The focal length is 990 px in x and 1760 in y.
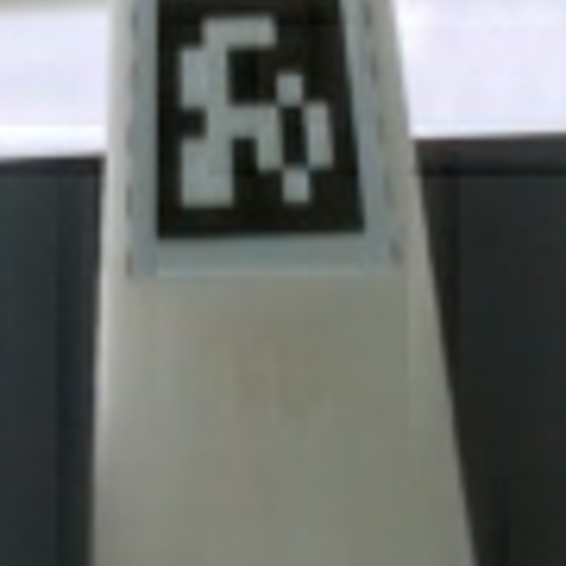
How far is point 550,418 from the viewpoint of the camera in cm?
27.6

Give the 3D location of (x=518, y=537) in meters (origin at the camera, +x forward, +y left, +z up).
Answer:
(0.296, -0.068, -0.041)

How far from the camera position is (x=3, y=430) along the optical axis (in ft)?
0.88

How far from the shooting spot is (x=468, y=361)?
0.27m

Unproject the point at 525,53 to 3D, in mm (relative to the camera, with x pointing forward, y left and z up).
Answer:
(185, -44, 24)

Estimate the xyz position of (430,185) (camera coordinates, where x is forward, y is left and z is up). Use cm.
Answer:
(24.0, -3.5, 1.3)

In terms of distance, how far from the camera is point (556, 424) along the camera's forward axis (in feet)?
0.91

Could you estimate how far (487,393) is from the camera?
0.886ft

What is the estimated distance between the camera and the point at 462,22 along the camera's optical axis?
0.594ft

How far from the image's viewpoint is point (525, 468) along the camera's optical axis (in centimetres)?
28.4

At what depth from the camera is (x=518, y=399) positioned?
0.27 meters

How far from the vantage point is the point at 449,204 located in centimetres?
24.3
